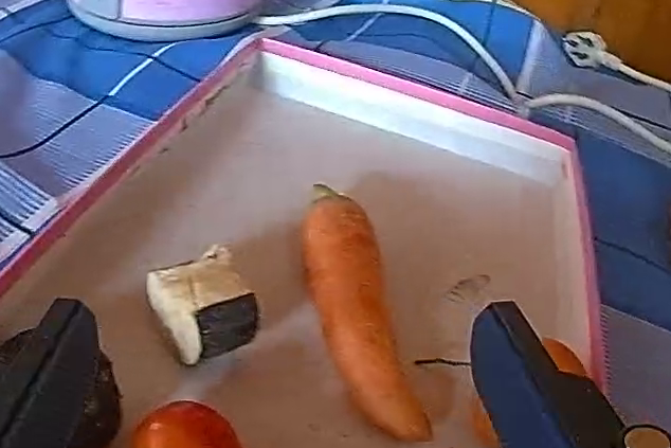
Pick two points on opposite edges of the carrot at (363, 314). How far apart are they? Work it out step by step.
Physical size ≈ 2.2 cm
Edge pixels: (322, 327), (387, 308)
Size in the image = √((387 − 322)² + (327 − 308)²) = 68 px
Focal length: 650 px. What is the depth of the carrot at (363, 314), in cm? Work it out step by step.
Depth = focal length × physical size / size in the image = 650 × 2.2 / 68 = 21.0 cm
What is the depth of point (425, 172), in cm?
32.3
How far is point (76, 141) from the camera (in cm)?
30.4
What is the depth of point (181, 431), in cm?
15.4
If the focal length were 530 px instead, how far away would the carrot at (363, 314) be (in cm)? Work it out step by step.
Depth = focal length × physical size / size in the image = 530 × 2.2 / 68 = 17.1 cm
